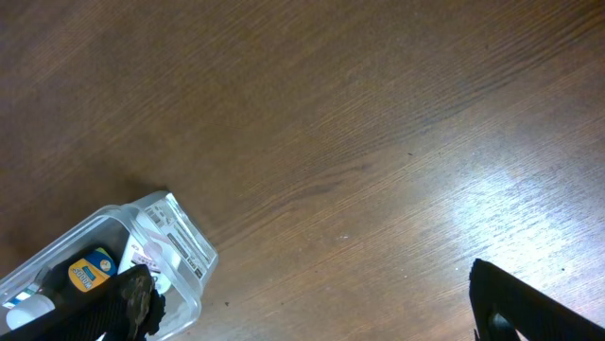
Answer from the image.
Prompt: How much more forward travel do the fingers need to be level with the container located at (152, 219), in inches?
Response: 7.1 in

Prompt: Which side of the fingers is the container on, and how far over, in inches?
Response: 5.7 in to the left

